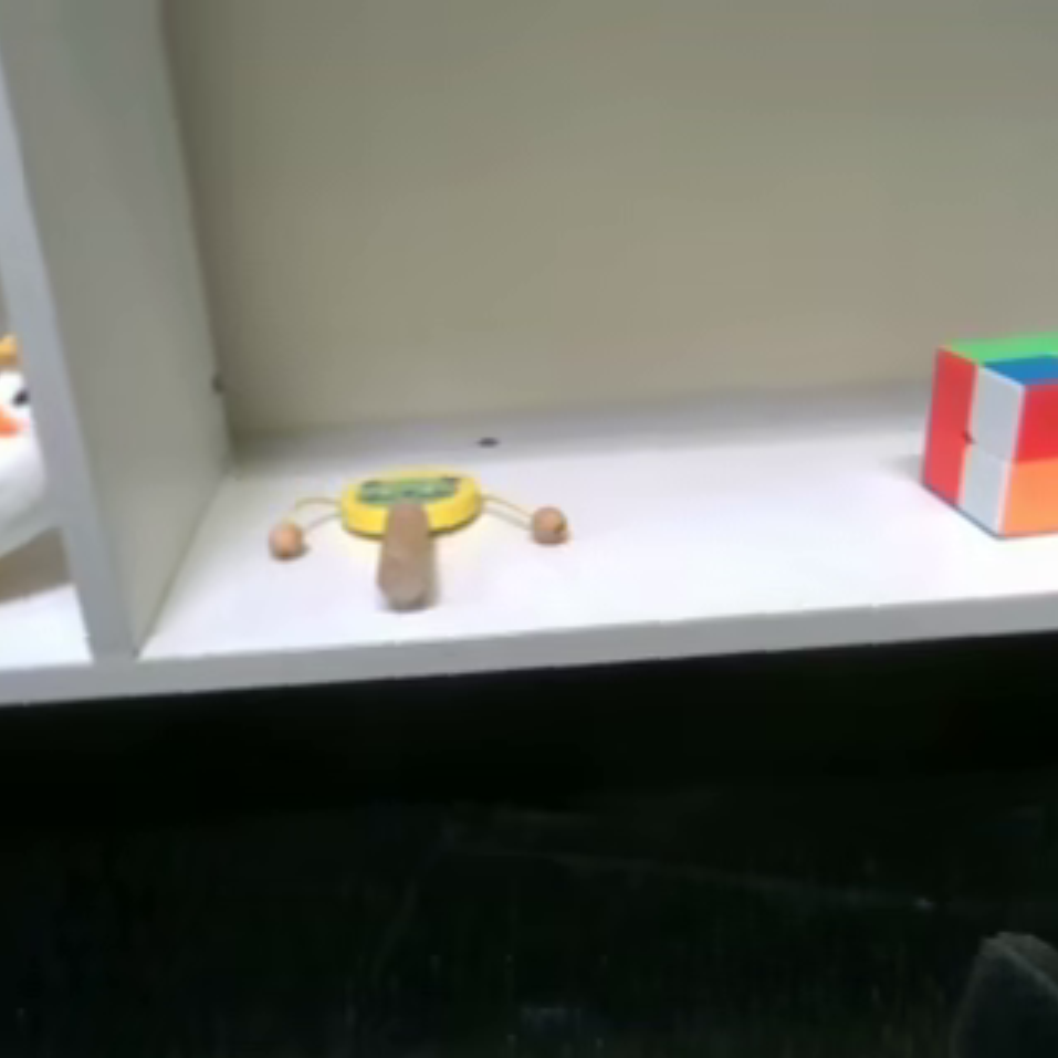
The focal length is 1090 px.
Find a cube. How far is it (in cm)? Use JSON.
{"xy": [1049, 419], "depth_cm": 32.2}
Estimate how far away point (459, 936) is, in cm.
32.9
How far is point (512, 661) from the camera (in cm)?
31.5
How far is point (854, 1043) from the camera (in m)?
0.284
